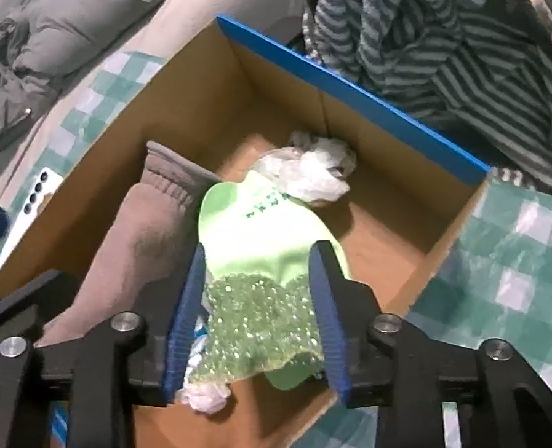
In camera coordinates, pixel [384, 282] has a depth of 29 centimetres.
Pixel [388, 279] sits 29 centimetres from the camera.
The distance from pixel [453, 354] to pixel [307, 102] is 22 centimetres.
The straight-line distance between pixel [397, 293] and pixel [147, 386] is 24 centimetres.
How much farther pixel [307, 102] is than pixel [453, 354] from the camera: 18 centimetres.
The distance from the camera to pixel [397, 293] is 28 centimetres.
